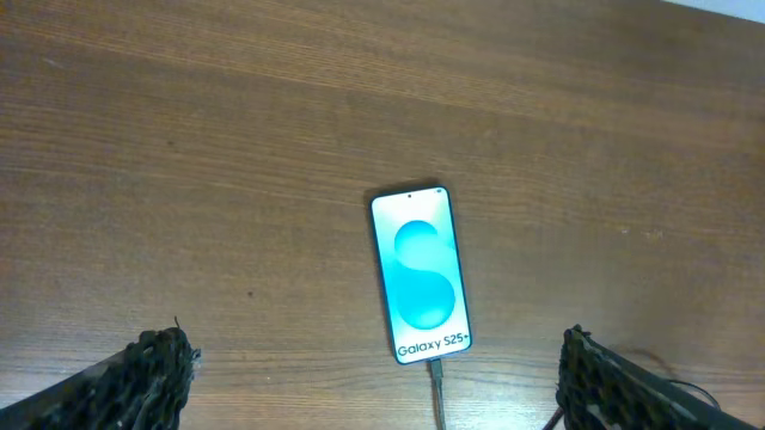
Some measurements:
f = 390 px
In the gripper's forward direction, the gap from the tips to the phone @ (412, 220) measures 250 millimetres.
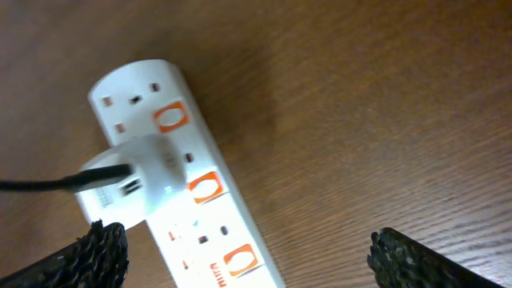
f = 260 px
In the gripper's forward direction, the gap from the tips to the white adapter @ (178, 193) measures 64 millimetres.
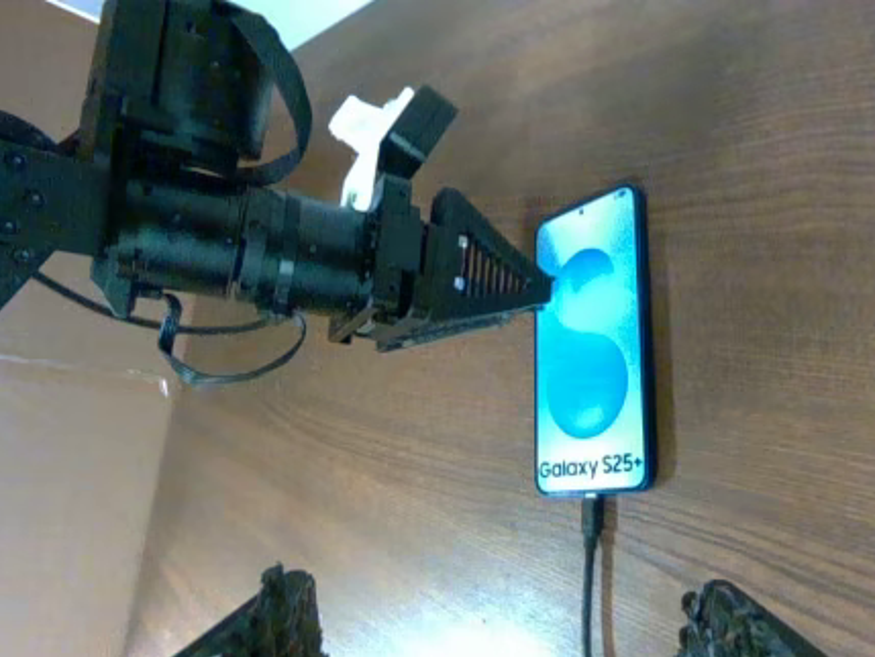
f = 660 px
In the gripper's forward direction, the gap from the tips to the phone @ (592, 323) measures 257 millimetres.
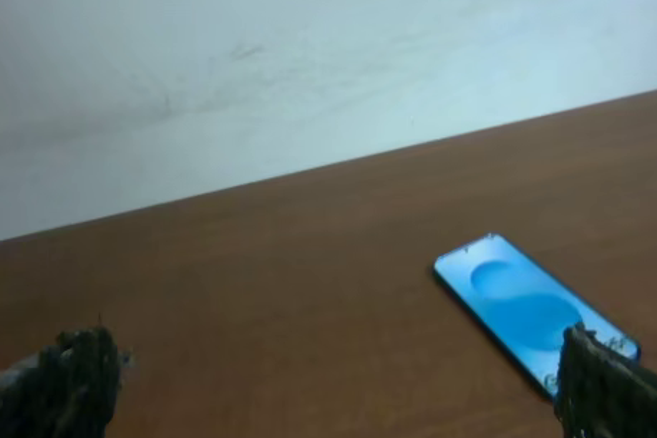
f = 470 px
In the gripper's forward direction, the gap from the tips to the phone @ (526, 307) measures 215 millimetres.
